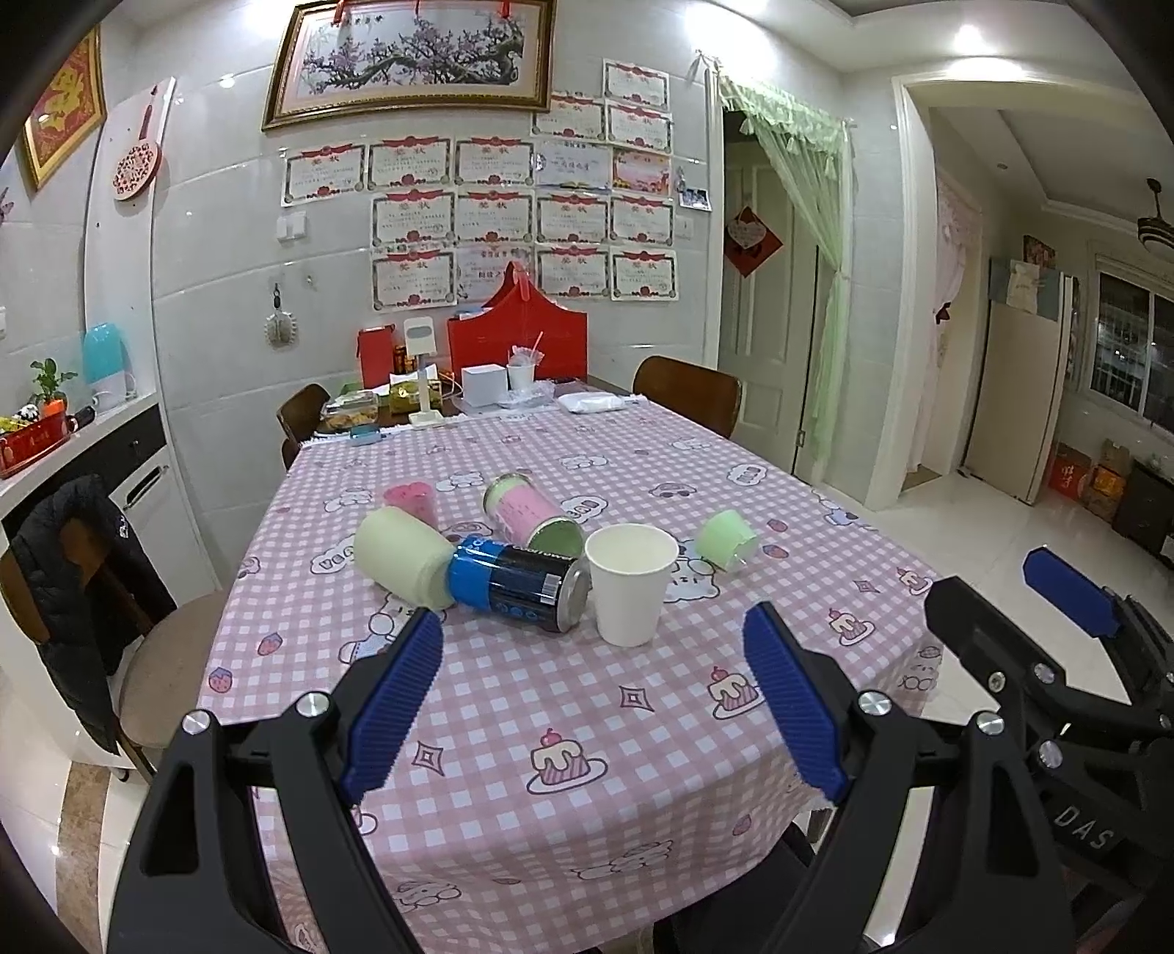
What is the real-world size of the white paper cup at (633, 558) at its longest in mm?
105
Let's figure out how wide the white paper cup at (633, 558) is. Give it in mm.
58
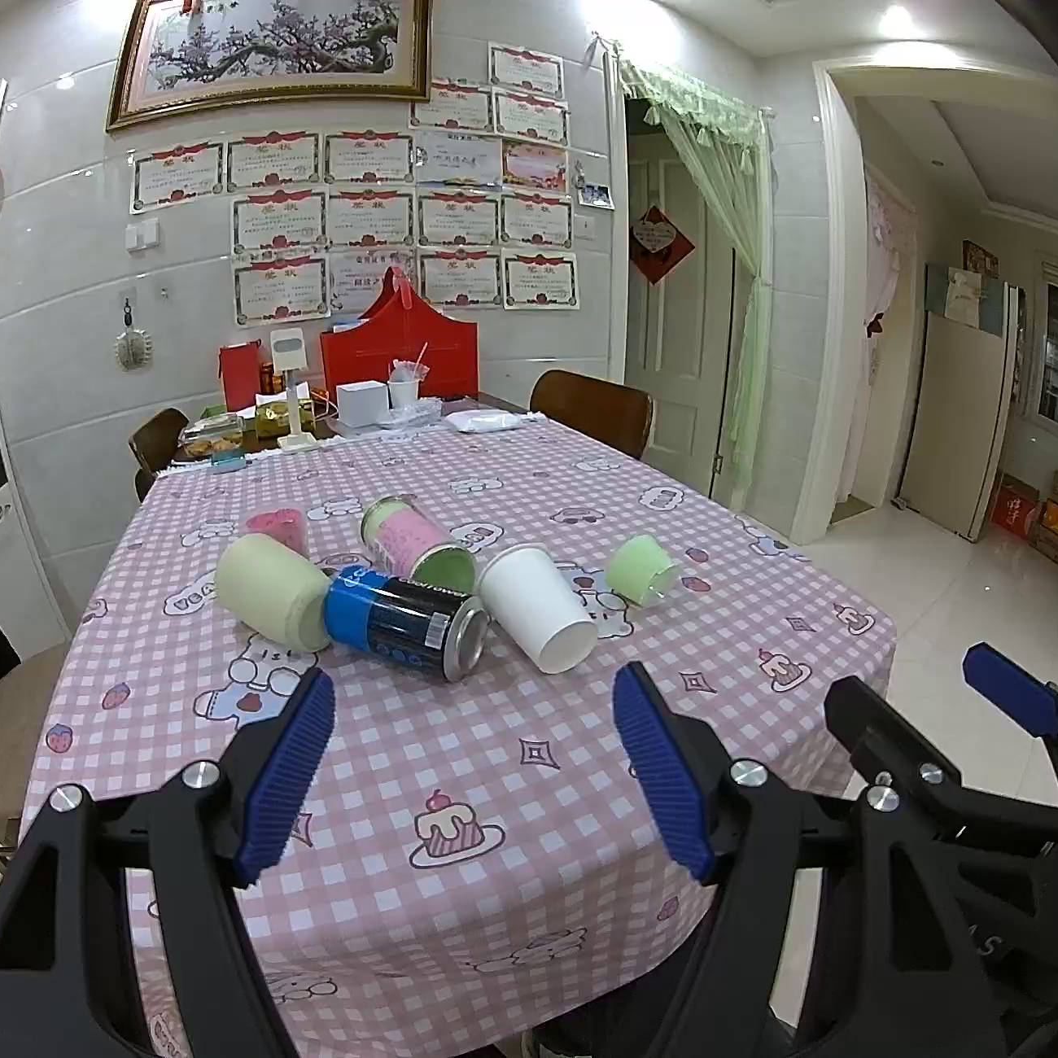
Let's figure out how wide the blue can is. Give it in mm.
59
